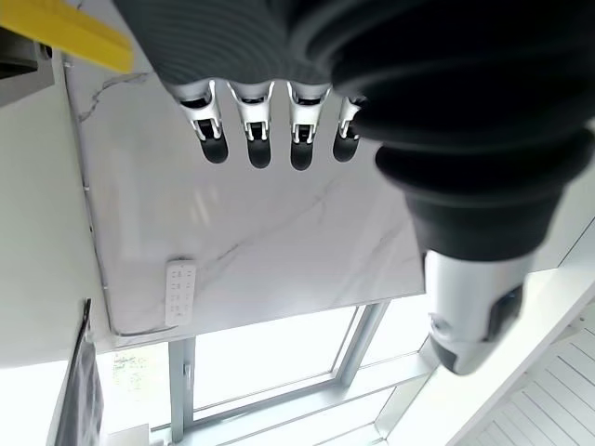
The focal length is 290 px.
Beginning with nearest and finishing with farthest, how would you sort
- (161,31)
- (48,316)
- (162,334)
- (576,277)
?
(161,31), (48,316), (162,334), (576,277)

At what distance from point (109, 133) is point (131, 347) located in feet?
1.98

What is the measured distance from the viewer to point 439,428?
7.338 ft

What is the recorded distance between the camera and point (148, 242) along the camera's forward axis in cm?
71.1

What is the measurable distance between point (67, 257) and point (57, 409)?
1.246ft

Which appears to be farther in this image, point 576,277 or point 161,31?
point 576,277

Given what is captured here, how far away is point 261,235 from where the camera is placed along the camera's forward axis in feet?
2.74

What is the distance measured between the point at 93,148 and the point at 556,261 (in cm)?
208.2

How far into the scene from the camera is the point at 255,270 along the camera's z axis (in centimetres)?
88.8

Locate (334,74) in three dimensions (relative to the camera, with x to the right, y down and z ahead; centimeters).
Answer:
(0.7, -3.7, 6.5)

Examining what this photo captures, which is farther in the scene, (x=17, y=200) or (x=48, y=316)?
(x=48, y=316)

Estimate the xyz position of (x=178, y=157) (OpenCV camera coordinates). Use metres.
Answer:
(-0.279, -0.184, 0.646)

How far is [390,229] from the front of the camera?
41.28 inches

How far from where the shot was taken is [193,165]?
26.26 inches

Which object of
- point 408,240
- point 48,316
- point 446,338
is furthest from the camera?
point 408,240

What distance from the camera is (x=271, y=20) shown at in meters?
0.06

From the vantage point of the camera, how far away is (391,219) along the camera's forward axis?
1023 mm

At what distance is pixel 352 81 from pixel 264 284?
900mm

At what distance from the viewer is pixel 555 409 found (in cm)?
196.9

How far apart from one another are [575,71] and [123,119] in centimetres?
69.3

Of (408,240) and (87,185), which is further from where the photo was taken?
(408,240)

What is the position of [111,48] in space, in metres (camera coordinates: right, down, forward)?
(-0.166, -0.165, 0.248)

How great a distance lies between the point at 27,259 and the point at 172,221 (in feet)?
0.94
